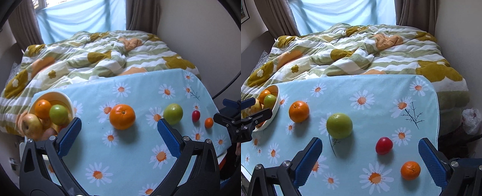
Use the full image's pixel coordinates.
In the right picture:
- I'd like the distance from the camera to the small dimpled tangerine near (x=410, y=170). [cm] Return JSON.
- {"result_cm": 15.1}
- Looking at this photo, what's the depth of the smooth round green apple near (x=339, y=125) in cm? Return JSON.
- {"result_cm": 20.7}
- Which lies at a shorter distance from the camera: the orange near (x=298, y=111) or the pale blue daisy-print tablecloth near (x=388, y=91)? Return JSON.
- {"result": "orange"}
- What distance separates the spot at pixel (x=279, y=91) from the camera in cm? Return JSON.
- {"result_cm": 38.3}
- How far is the spot at pixel (x=313, y=176) from where the picture was taken in cm? Return JSON.
- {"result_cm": 19.2}
- Which is nearer in depth, the spot at pixel (x=356, y=36) or the spot at pixel (x=452, y=107)? Return JSON.
- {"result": "spot at pixel (x=452, y=107)"}
- Can you tell how far the spot at pixel (x=273, y=143) is from the camera in cm? Return JSON.
- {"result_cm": 25.2}
- Find the distance between the spot at pixel (x=426, y=178) and the camera. [cm] Return JSON.
- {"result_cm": 15.4}
